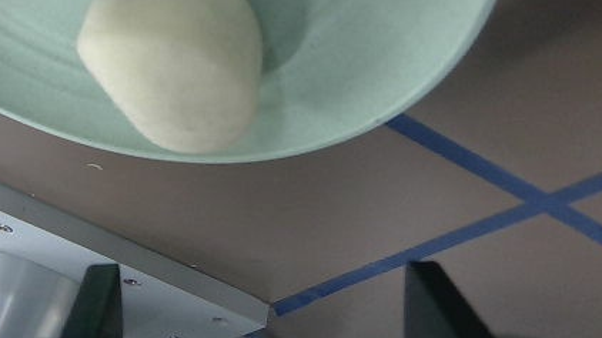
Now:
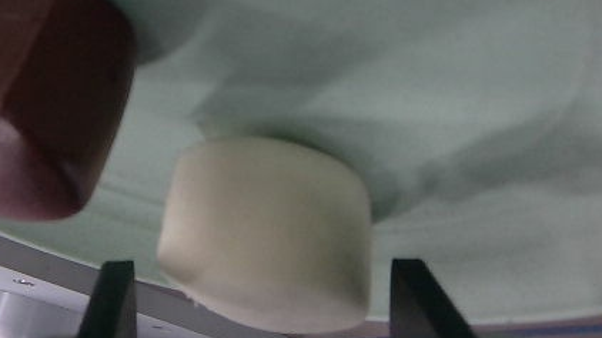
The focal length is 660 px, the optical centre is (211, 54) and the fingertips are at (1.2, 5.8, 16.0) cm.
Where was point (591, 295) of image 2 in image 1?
[428, 71]
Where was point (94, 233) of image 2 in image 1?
[48, 101]
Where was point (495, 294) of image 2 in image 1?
[368, 103]
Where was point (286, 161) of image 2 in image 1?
out of view
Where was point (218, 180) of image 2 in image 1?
out of view
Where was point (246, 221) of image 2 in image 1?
[148, 8]
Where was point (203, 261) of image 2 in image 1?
[119, 40]
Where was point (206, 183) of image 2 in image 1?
out of view
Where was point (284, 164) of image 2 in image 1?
out of view
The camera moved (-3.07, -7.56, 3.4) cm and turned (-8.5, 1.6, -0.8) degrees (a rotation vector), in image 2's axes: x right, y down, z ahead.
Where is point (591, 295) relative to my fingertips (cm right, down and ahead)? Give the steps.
Match in image 1: (428, 71)
Lens distortion: small
Without the rotation = (428, 71) rotated by (8.5, -1.6, 0.8) degrees = (410, -24)
Shift in y = -24 - 295 = -319 px
Pixels from centre = -24 - 54 = -78 px
Depth = (focal length × move down - pixels from centre × move ahead) / shift = (660 × (-7.56) - (-78) × 3.4) / (-319) = (-4989.6 - (-265.2)) / (-319) = -4724.4 / (-319) = 14.8 cm
Right of the camera = (x - centre x) × depth / focal length = (591 - 211) × 14.8 / 660 = 8.5 cm
Down from the camera = (y - centre y) × depth / focal length = (295 - 54) × 14.8 / 660 = 5.4 cm
Offset = (right, down, depth) - fingertips = (8.5, 5.4, 14.8) - (1.2, 5.8, 16.0) = (7.3, -0.4, -1.2) cm
Would the fingertips close on that exact spot? no
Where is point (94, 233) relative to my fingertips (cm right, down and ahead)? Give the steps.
Match in image 1: (48, 101)
Lens distortion: small
Without the rotation = (48, 101) rotated by (8.5, -1.6, 0.8) degrees = (28, 0)
Shift in y = 0 - 233 = -233 px
Pixels from centre = 0 - 54 = -54 px
Depth = (focal length × move down - pixels from centre × move ahead) / shift = (660 × (-7.56) - (-54) × 3.4) / (-233) = (-4989.6 - (-183.6)) / (-233) = -4806 / (-233) = 20.6 cm
Right of the camera = (x - centre x) × depth / focal length = (94 - 211) × 20.6 / 660 = -3.7 cm
Down from the camera = (y - centre y) × depth / focal length = (233 - 54) × 20.6 / 660 = 5.6 cm
Offset = (right, down, depth) - fingertips = (-3.7, 5.6, 20.6) - (1.2, 5.8, 16.0) = (-4.9, -0.2, 4.6) cm
Would the fingertips close on that exact spot? no
